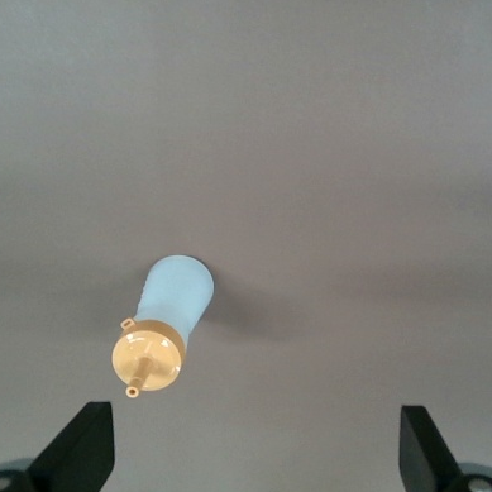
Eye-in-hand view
How far ahead along the tool axis is the bottle at pixel [166, 318] from the TCP? Measure in millimetres. Answer in a sentence. Answer: The gripper's remaining advance to be level with the bottle at pixel [166, 318] is 231 millimeters.
State whether the bottle at pixel [166, 318] appears left or right of the gripper. Answer in a sentence. Answer: Compared with the jaws, the bottle at pixel [166, 318] is off to the left.
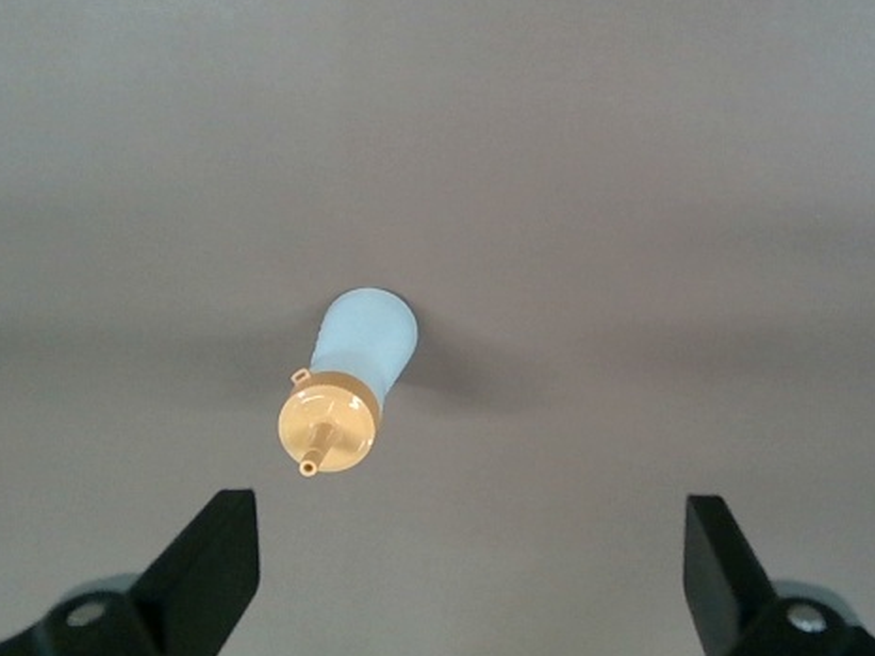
How far ahead along the tool axis is the bottle at pixel [351, 383] from the TCP? Measure in millimetres. Answer in a sentence. Answer: The gripper's remaining advance to be level with the bottle at pixel [351, 383] is 237 millimeters.
State whether the bottle at pixel [351, 383] appears left or right of the gripper. Answer in a sentence. Answer: Compared with the jaws, the bottle at pixel [351, 383] is off to the left.
